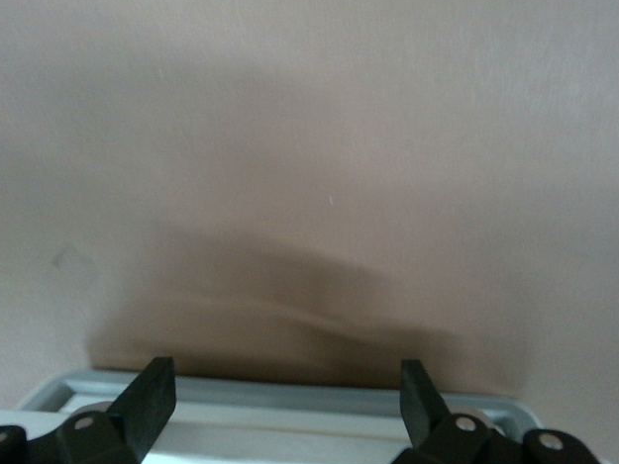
> Give me the range from the camera to point (595, 373). Reply in plain English.
It's roughly 0.201 m from the lens.
> Looking at this photo, what's the depth of point (237, 304)? Reply in plain English.
The camera is 0.212 m from point (237, 304).
> Looking at this photo, what's the depth of point (497, 267)? Reply in plain English.
That's 0.185 m.
> Let me know the depth of point (387, 336). Reply in plain English.
I'd estimate 0.208 m.
> What depth does the camera see point (3, 300) at? Reply in plain English.
Its depth is about 0.233 m.
> Let me know the depth of point (248, 229). Reply in plain English.
Somewhere near 0.194 m.
> what depth is point (433, 41) at
Reply in plain English.
Point (433, 41) sits about 0.153 m away.
> Estimate the true distance between point (387, 336) and point (237, 304). Reply in plain English.
Best guess: 0.084 m.
